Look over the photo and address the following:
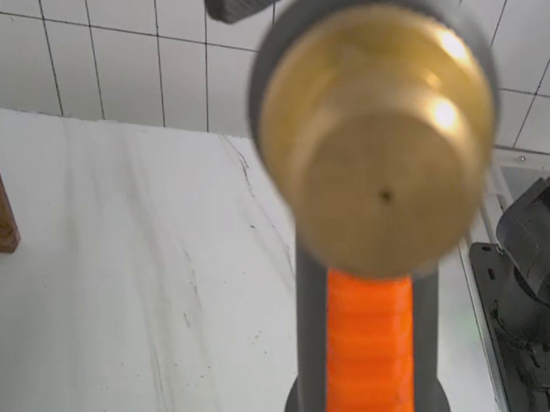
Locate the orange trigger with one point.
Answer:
[371, 378]

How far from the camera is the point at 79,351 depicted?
44.0cm

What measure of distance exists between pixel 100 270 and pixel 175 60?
0.891 feet

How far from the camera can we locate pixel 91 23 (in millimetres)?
626

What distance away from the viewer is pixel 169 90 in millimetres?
676

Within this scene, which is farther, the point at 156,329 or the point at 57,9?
the point at 57,9

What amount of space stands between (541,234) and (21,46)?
1.979ft

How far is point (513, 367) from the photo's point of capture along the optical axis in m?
0.445

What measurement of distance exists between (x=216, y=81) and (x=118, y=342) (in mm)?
336

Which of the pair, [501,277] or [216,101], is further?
[216,101]

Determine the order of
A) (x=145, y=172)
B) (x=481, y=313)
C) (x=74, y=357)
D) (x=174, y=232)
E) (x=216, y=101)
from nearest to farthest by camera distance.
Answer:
(x=74, y=357) < (x=481, y=313) < (x=174, y=232) < (x=145, y=172) < (x=216, y=101)

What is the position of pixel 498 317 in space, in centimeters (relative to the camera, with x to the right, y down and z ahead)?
(21.2, 9.8, 47.0)

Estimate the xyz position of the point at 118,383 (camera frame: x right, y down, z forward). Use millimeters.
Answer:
(-115, 125, 425)

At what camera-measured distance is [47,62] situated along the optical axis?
65.9 centimetres

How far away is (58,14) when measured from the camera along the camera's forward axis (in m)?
0.622

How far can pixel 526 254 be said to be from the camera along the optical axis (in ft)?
1.332

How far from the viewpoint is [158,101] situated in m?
0.688

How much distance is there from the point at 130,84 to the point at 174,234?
238mm
